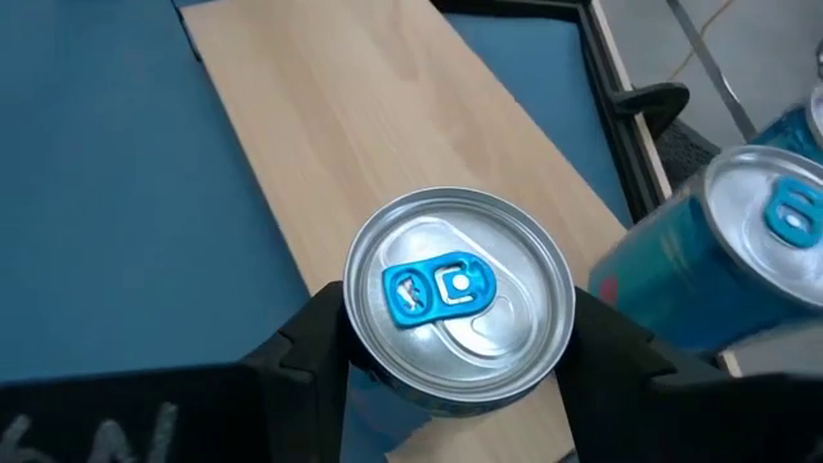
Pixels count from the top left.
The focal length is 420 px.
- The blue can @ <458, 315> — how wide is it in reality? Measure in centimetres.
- ~5.2 centimetres
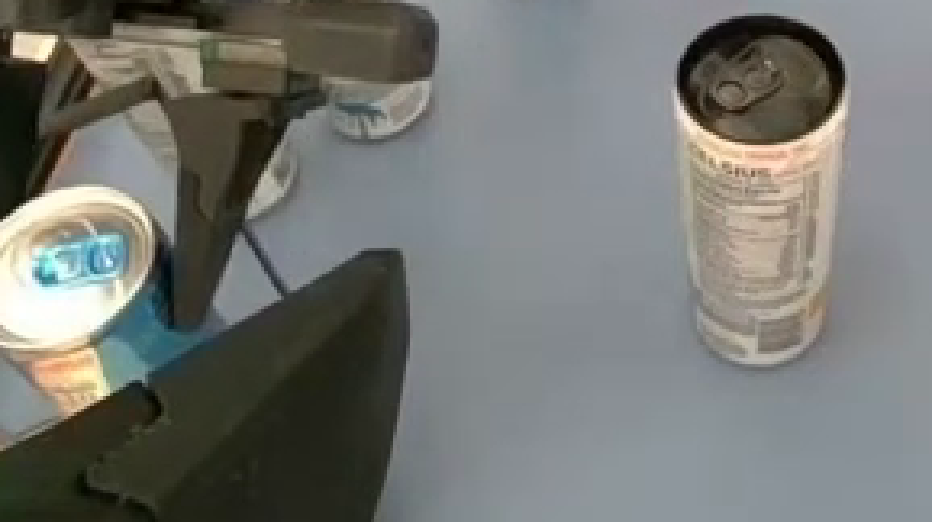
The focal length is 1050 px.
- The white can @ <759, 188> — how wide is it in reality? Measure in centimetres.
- ~5.2 centimetres
